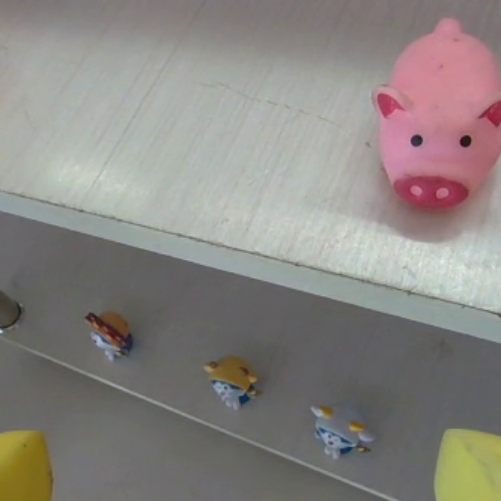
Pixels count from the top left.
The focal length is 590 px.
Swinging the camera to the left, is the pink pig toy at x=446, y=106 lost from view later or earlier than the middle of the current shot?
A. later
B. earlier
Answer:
B
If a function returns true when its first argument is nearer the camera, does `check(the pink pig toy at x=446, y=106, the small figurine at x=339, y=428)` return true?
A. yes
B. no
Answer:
A
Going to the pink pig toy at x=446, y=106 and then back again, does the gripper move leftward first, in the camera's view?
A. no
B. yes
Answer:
A
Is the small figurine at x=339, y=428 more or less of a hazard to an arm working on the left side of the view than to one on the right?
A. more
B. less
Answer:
B
